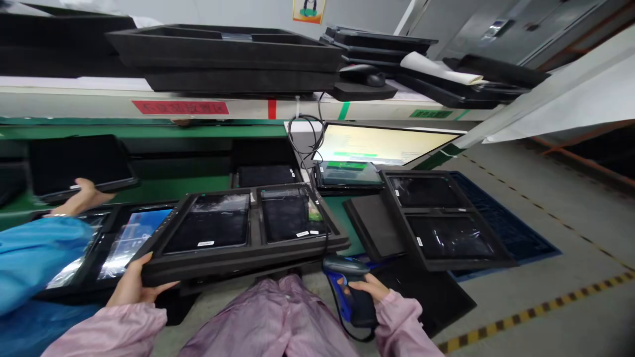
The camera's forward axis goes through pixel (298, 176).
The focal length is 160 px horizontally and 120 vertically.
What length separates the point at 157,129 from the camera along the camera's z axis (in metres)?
0.901

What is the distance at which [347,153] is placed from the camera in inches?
25.11

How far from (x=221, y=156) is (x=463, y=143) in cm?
96.2

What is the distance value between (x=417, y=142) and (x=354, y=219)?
0.535 meters

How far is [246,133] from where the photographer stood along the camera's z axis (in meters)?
0.956

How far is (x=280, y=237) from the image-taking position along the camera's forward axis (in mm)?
377

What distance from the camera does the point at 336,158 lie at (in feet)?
2.111

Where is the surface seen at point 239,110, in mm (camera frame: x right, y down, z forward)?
(-115, -171, 306)

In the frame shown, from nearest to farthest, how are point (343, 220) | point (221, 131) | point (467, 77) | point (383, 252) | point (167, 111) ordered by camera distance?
point (167, 111) < point (467, 77) < point (383, 252) < point (343, 220) < point (221, 131)

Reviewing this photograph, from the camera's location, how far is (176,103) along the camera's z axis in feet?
0.899

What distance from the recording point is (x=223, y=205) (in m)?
1.368

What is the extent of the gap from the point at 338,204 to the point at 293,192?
9.13 inches

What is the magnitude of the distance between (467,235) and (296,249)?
0.612 meters

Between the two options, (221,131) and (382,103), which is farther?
(221,131)

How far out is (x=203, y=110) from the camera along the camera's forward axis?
11.52 inches

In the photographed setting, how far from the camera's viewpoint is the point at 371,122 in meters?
0.444

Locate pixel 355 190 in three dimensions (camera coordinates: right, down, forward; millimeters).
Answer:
(227, 71, 618)

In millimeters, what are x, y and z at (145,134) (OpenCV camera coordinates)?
(-816, -306, 838)

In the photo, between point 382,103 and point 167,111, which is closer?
point 167,111

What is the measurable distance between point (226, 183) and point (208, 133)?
1.639ft

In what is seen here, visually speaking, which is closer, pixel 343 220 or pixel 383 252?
pixel 383 252

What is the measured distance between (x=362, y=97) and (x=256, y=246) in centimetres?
47.7

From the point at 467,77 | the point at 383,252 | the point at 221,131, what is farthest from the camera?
the point at 221,131
